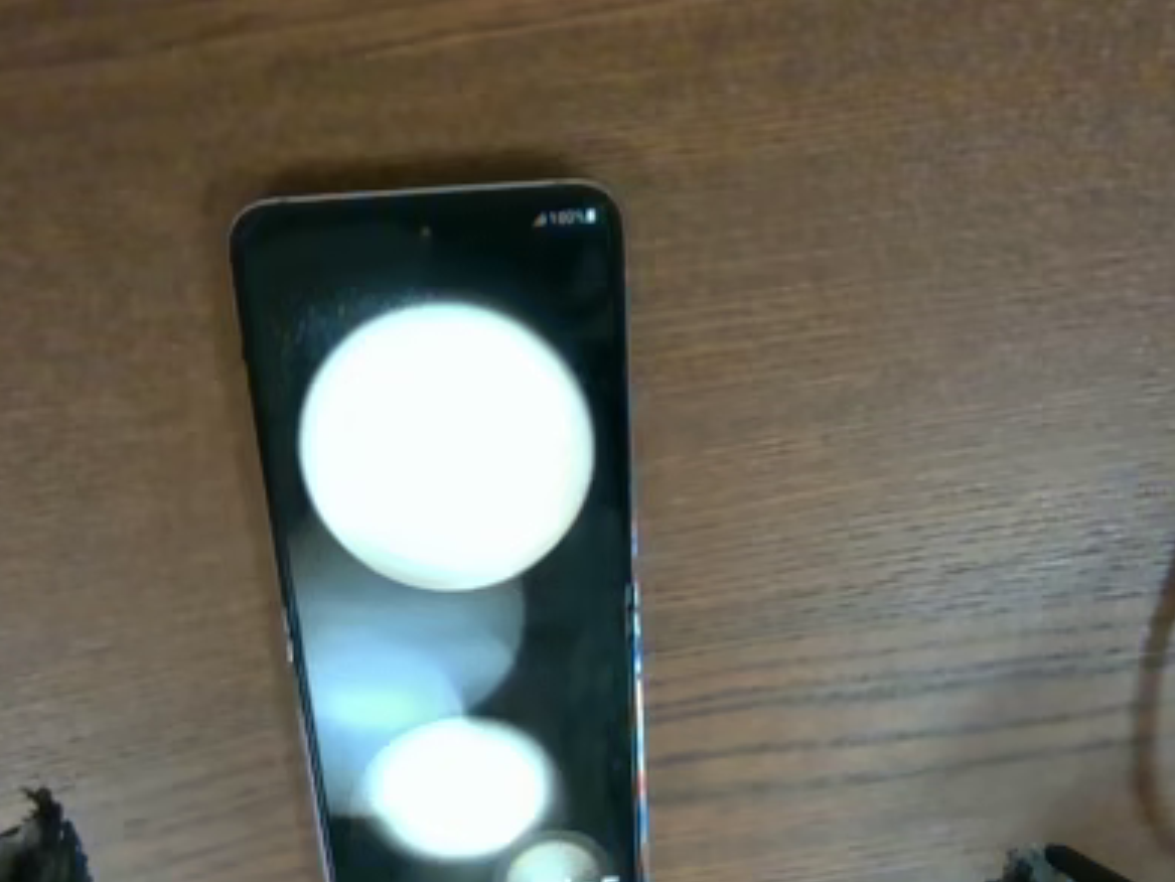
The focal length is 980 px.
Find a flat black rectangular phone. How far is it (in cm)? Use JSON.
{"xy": [439, 572], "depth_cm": 19.9}
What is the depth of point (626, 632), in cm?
20.6
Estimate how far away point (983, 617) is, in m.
0.21
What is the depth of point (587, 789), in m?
0.22
